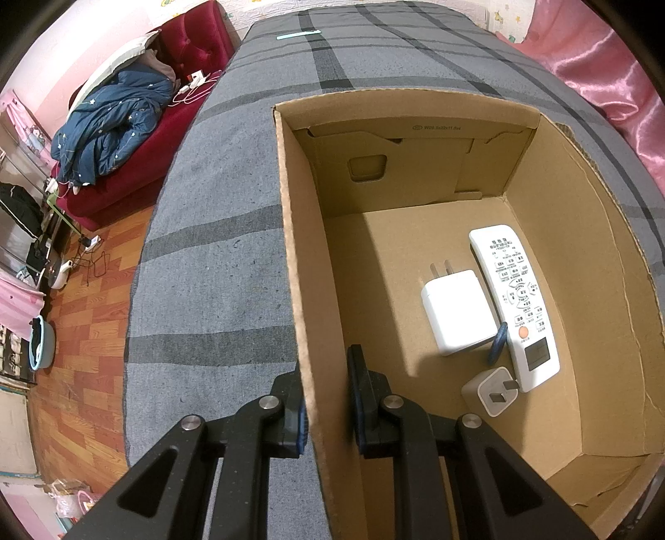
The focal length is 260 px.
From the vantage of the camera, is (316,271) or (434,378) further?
(434,378)

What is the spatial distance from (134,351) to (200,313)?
0.095 metres

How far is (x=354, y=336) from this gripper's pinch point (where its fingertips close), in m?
0.053

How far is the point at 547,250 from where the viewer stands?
0.171 meters

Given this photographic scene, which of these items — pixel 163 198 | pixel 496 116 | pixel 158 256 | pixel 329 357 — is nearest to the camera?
pixel 329 357

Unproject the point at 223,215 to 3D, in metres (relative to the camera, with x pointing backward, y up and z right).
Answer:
(-0.242, 0.075, -0.108)

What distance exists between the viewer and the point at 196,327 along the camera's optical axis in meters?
0.198

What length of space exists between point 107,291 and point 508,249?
1562 mm

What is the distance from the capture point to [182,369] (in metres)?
0.184

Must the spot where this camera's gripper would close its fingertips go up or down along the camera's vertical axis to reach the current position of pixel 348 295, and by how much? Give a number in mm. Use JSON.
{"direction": "up", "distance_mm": 29}

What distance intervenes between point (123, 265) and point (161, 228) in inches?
46.07

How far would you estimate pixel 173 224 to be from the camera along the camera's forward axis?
0.253 meters

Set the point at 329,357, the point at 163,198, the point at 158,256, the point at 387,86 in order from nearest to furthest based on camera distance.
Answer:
the point at 329,357 → the point at 158,256 → the point at 163,198 → the point at 387,86

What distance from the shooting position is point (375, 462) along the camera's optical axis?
144 mm

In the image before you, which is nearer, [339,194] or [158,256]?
[339,194]

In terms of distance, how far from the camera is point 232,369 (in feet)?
0.589

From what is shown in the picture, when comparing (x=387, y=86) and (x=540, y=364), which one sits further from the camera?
(x=387, y=86)

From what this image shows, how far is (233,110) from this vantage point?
0.343 meters

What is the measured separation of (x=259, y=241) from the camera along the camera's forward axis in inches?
8.72

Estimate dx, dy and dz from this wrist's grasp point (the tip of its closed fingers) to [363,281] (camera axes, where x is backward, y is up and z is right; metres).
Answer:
(-0.066, 0.040, 0.028)

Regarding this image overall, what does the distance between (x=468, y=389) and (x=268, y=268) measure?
0.588 ft

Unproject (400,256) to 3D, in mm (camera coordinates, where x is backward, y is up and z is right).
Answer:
(-202, 26, 59)

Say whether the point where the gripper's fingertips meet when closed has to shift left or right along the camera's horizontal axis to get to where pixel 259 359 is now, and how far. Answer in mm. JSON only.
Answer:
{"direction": "left", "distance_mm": 50}

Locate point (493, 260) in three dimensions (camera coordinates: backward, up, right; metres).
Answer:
(-0.167, 0.021, 0.128)

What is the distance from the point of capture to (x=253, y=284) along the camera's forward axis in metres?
0.205

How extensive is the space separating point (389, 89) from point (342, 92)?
0.030 meters

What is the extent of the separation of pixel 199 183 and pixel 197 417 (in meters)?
0.294
